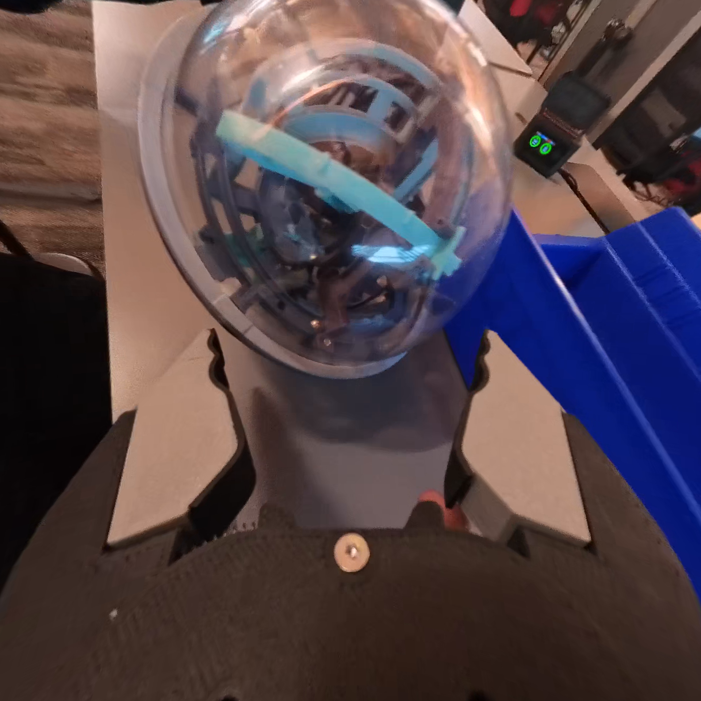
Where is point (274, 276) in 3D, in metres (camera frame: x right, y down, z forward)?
(-0.026, -0.025, 0.100)

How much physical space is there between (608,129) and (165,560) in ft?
3.102

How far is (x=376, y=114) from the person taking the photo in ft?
0.292

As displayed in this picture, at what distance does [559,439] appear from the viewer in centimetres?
7.5

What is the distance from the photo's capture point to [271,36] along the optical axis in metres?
0.086

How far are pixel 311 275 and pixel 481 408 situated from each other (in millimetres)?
68

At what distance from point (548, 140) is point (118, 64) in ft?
1.647

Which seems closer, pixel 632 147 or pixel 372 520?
pixel 372 520

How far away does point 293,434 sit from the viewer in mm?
176

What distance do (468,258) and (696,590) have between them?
15.2 centimetres

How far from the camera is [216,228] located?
0.094 meters

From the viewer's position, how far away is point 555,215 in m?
0.398

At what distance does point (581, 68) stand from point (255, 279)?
0.912 meters

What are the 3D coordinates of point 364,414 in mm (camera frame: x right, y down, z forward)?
(9, 42, 195)

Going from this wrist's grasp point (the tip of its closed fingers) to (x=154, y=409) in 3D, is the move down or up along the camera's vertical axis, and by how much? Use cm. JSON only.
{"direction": "down", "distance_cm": 3.1}

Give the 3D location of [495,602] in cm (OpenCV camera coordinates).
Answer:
(2.2, 3.8, 4.4)

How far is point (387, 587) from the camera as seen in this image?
4.6 centimetres

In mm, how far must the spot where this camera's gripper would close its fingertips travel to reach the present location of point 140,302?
133

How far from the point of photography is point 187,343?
0.588 ft

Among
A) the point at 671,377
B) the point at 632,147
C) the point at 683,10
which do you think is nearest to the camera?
the point at 671,377

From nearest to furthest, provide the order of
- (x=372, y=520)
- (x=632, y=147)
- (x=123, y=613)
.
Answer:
(x=123, y=613), (x=372, y=520), (x=632, y=147)

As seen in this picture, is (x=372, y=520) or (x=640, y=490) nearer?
(x=640, y=490)

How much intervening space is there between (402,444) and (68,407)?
310mm

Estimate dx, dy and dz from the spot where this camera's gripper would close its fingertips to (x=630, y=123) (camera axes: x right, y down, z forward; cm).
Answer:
(156.8, -125.7, 149.4)

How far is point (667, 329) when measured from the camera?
0.849 feet

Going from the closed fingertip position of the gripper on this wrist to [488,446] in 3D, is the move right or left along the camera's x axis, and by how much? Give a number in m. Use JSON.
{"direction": "right", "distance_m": 0.035}
